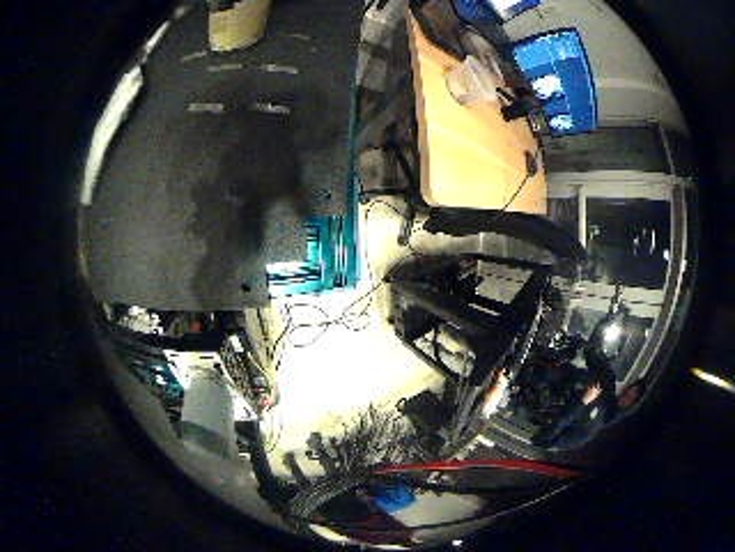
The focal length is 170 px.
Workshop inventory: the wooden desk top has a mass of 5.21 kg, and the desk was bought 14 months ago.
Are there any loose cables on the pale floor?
Yes, there are cables on it.
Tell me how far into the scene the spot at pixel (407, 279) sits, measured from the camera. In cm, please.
98.7 cm
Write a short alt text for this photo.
A fisheye view of a cluttered room with a wooden desk, a blue-lit screen, a dark grey surface and cables on a pale floor.
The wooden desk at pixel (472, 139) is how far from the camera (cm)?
35.0 cm
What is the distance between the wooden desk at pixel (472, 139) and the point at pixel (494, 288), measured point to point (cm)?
178.3 cm
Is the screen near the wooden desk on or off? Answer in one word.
On
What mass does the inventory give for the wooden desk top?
5.21 kg
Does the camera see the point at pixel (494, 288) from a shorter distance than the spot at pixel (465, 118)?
No
